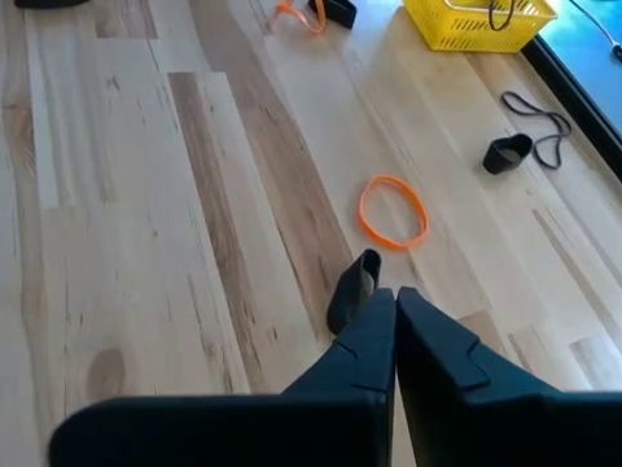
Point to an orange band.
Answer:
[393, 212]

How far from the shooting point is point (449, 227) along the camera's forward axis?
31.9 centimetres

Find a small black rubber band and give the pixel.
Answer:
[354, 292]

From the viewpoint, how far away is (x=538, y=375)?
27.0 cm

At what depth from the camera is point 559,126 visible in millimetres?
420

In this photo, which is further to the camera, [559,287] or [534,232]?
[534,232]

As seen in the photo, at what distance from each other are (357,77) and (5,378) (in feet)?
1.09

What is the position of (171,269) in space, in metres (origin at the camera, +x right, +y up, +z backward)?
(-0.081, -0.021, -0.258)

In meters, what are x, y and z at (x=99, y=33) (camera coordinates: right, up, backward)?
(-0.164, 0.156, -0.345)

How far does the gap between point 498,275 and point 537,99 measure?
0.819 ft

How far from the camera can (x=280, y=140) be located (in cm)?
32.8

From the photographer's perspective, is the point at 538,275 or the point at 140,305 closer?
the point at 140,305

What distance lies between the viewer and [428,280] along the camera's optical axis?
29.1cm

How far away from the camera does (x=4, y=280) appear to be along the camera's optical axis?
23.7 cm

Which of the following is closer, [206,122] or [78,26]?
[206,122]

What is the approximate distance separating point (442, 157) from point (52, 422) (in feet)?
1.04

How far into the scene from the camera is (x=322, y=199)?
1.009ft

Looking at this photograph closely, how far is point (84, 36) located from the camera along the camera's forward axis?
1.113ft

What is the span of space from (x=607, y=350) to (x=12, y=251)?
0.39 meters
